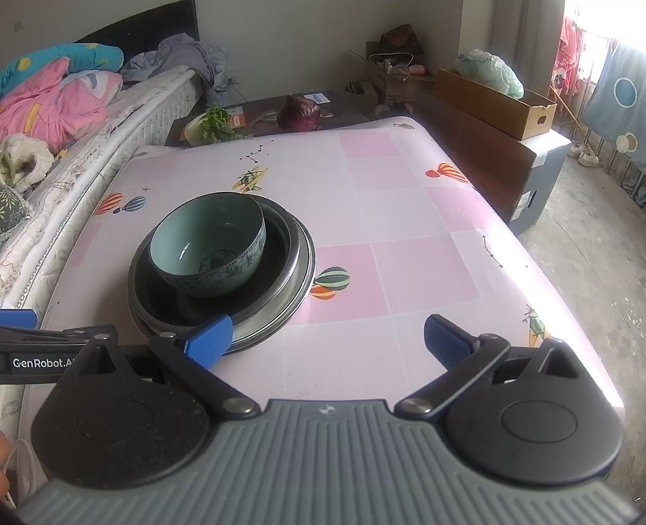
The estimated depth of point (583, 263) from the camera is 93.7 cm.
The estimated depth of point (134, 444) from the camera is 3.8 cm.
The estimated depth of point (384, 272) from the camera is 32.1 cm.
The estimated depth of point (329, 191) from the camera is 42.8 cm.
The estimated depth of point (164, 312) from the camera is 24.6 cm.
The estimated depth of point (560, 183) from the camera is 136.3 cm.
